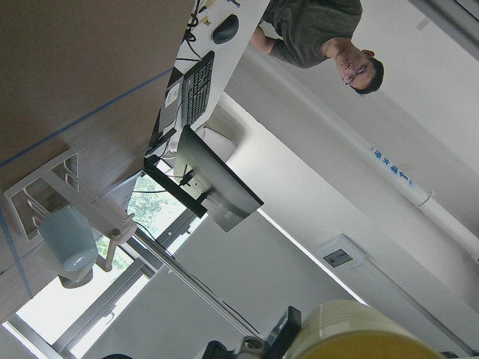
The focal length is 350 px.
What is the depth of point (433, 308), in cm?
250.3
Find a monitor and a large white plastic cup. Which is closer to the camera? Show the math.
Monitor: pixel (208, 179), depth: about 110.4 cm
Large white plastic cup: pixel (65, 229), depth: about 55.6 cm
Comparison: 55.6 < 110.4
Closer to the camera: large white plastic cup
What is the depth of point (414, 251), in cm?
233.1
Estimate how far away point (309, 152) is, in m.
2.385
